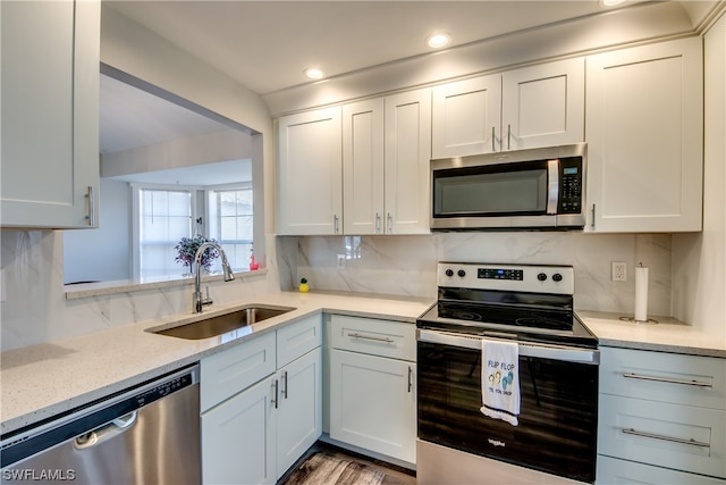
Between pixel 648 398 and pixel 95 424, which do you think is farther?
pixel 648 398

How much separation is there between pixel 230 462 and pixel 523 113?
2212 mm

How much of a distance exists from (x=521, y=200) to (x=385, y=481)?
1.70m

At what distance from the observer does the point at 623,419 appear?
4.56 ft

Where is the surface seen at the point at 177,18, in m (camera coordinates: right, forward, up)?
(-0.90, 1.57, 1.09)

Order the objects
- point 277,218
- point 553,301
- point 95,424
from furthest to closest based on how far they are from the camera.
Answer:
1. point 277,218
2. point 553,301
3. point 95,424

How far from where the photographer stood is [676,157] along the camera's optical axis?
153cm

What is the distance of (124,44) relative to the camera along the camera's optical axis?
5.06ft

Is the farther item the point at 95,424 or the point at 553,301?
the point at 553,301

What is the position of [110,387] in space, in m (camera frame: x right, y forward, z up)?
(-0.73, 0.94, -0.42)

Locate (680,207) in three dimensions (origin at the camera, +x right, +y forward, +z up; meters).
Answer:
(1.50, 1.53, 0.17)

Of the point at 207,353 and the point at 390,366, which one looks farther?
the point at 390,366

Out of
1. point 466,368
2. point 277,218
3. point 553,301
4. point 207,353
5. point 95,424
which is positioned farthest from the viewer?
point 277,218

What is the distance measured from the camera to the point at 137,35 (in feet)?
5.24

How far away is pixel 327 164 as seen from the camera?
91.4 inches

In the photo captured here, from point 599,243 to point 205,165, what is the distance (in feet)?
11.8

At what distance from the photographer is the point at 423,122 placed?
6.61 feet

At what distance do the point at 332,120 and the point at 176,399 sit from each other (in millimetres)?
1864

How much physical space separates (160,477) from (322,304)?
1122 millimetres

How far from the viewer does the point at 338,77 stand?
2158 millimetres

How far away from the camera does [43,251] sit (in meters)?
1.30

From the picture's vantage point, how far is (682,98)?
4.99 feet

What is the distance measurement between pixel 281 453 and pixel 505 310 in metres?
1.46
